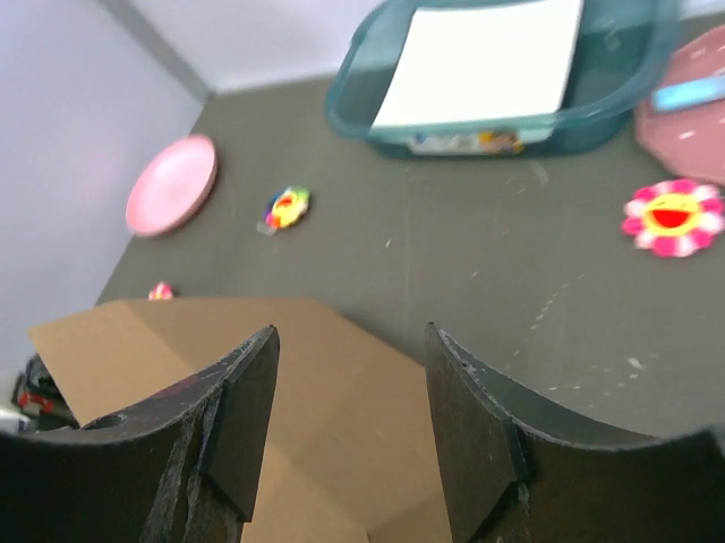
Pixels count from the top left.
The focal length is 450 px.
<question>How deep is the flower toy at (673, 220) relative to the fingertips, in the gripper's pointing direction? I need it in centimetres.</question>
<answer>Around 19.2 centimeters forward.</answer>
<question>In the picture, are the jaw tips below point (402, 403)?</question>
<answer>No.</answer>
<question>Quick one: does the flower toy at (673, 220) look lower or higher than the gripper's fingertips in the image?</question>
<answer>The flower toy at (673, 220) is higher in the image.</answer>
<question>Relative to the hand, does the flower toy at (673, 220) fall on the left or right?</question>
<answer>Pretty sure it's right.</answer>
